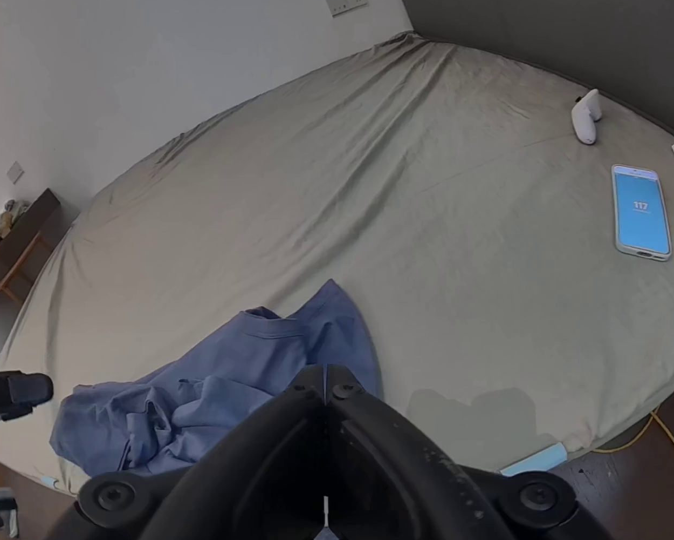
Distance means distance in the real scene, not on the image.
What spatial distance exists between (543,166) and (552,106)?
0.20 metres

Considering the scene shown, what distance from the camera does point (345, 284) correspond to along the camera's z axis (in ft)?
1.16

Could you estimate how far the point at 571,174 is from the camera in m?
0.32

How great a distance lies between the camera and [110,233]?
820mm

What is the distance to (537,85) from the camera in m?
0.48

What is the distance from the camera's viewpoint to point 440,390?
0.24 meters

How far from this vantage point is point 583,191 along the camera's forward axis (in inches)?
11.54

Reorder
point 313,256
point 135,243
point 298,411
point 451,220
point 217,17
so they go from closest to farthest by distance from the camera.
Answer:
point 298,411 < point 451,220 < point 313,256 < point 135,243 < point 217,17

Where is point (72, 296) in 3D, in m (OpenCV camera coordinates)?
(-0.737, 0.098, 0.648)

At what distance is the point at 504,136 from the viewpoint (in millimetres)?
413

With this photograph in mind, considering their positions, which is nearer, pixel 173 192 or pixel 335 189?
pixel 335 189

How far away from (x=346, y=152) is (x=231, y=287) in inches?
12.87

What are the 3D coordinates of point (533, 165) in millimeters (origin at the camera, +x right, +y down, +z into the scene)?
(275, -137, 351)

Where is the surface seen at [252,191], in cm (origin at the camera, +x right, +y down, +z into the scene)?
(-17.2, -15.6, 58.9)

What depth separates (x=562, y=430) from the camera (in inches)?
6.96

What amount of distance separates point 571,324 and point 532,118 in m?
0.39

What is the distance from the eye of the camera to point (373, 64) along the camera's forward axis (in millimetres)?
915

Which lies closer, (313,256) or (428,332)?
(428,332)

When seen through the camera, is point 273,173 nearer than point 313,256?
No

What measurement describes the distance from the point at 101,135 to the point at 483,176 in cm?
175.1

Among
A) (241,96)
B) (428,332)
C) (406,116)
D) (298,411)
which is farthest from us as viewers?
(241,96)

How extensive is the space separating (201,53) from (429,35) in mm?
1000

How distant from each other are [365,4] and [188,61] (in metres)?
0.84
